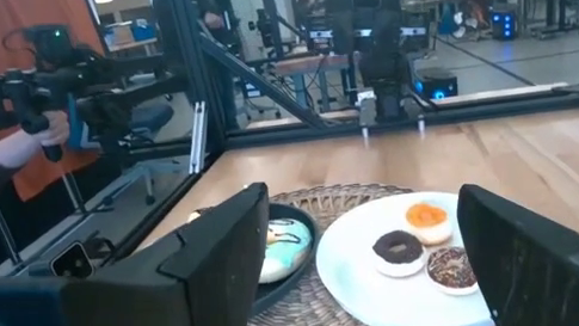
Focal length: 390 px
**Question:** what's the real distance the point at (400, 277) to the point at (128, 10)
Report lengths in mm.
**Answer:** I get 3668 millimeters.

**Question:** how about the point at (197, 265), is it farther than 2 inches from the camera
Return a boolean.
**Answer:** true

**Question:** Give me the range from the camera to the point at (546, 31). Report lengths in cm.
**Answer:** I'd say 385.8 centimeters.

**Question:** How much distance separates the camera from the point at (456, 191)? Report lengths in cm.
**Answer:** Close to 48.3 centimeters.

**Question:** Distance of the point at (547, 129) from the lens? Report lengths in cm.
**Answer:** The point at (547, 129) sits about 60.8 centimeters away.

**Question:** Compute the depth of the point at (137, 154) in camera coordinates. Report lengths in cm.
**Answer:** Roughly 85.8 centimeters.

